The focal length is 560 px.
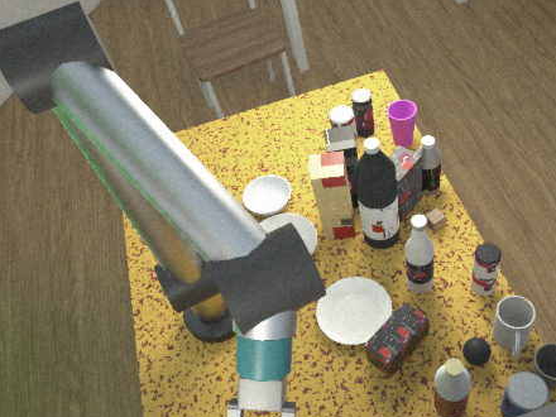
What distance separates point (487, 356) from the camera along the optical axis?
105.7cm

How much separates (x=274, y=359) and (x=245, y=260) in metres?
0.135

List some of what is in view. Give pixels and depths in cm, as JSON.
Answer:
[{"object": "bottle", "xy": [451, 391], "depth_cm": 92.6}, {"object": "box", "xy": [397, 339], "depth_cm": 109.0}]

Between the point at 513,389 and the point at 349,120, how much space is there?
0.777m

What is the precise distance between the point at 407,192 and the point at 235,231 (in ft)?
2.254

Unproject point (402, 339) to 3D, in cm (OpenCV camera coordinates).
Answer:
(24.7, 26.0, 108.8)

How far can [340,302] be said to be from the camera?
49.20 inches

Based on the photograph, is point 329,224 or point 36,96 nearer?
point 36,96

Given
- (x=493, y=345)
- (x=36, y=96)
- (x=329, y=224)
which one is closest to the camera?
(x=36, y=96)

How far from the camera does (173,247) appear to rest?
104.5cm

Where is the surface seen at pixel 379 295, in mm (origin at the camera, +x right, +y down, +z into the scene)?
(226, 192, 1228)

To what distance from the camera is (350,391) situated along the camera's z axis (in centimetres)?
112.2

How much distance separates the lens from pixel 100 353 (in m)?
2.405

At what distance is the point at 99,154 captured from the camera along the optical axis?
0.874 m

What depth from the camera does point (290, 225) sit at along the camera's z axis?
0.734 m

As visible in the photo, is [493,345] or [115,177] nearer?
[115,177]

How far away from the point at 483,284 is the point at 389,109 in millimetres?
542

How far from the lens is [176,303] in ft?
3.705
